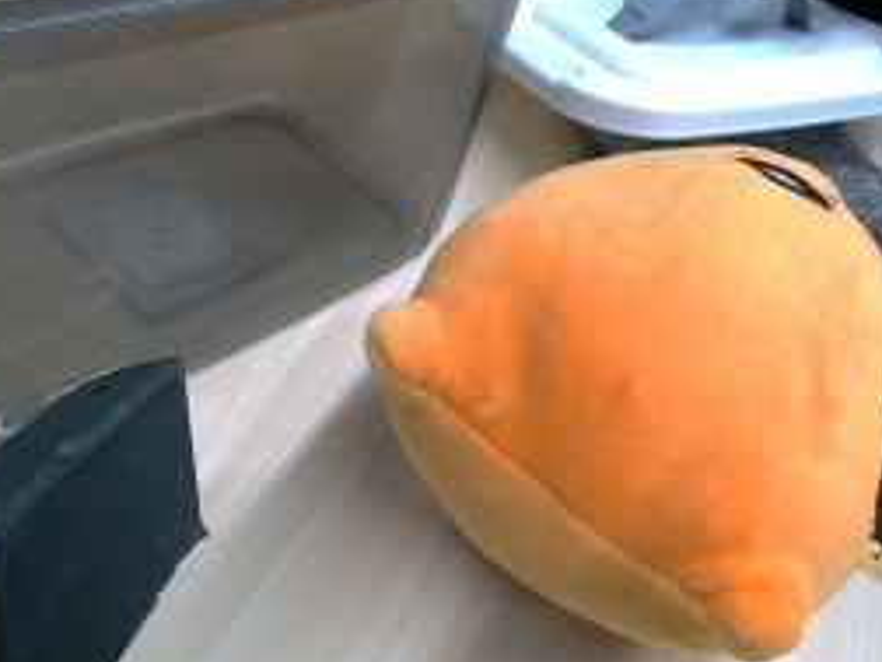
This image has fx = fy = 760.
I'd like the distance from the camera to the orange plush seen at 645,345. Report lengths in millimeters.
Roughly 151 millimeters.
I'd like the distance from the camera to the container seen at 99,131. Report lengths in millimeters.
Roughly 160 millimeters.
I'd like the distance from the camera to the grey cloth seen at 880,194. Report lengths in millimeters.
Roughly 375 millimeters.
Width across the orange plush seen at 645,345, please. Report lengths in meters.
The orange plush seen at 645,345: about 0.11 meters.
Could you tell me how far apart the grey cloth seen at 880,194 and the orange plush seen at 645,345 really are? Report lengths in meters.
That's roughly 0.29 meters.
